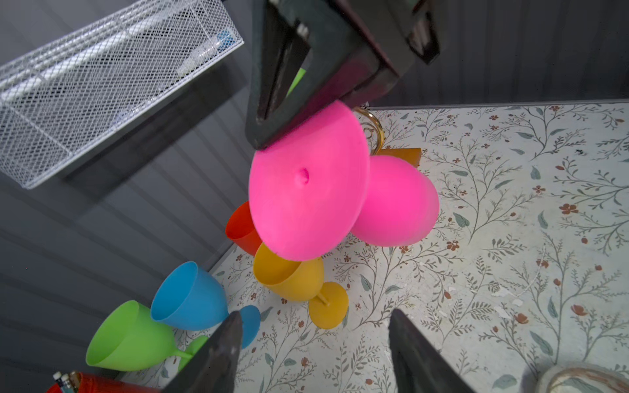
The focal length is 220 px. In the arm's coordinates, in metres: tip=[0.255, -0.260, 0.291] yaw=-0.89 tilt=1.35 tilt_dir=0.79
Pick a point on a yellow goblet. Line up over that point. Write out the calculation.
Yellow goblet: pixel (293, 279)
Where the gripper would land: below the image
Error right in the image ≈ -0.080 m
Error up in the image ≈ 0.100 m
Image right, in the arm's axes = (cos(yaw), sin(yaw)) = (cos(-0.89), sin(-0.89)) = (0.629, -0.777)
Image up, in the arm's axes = (-sin(yaw), cos(yaw)) = (0.777, 0.629)
Move = error right × image right + error up × image up = -0.080 × (0.629, -0.777) + 0.100 × (0.777, 0.629) = (0.027, 0.125) m
New position = tip + move = (0.255, -0.260) + (0.027, 0.125) = (0.282, -0.135) m
Distance to move = √(0.027² + 0.125²) = 0.128 m
Lined up before the move (within 0.02 m)? 0.128 ≥ 0.02, so no
